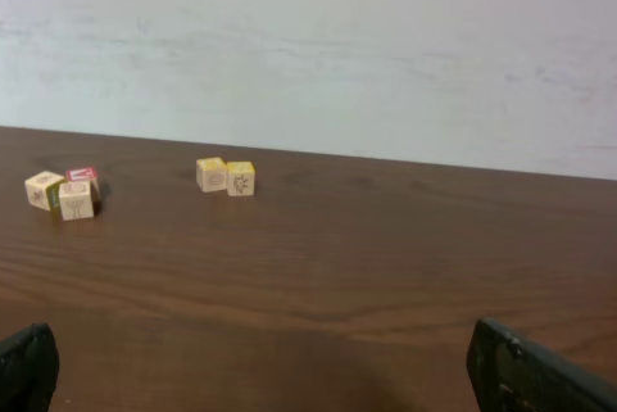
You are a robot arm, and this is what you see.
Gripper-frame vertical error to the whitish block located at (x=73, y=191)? The gripper should go 9.0 cm down.
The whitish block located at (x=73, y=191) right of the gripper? Nope.
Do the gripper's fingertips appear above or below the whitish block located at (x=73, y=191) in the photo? In the photo, the gripper's fingertips are below the whitish block located at (x=73, y=191).
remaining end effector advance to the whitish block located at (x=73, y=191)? Roughly 31.0 cm ahead of the tips.
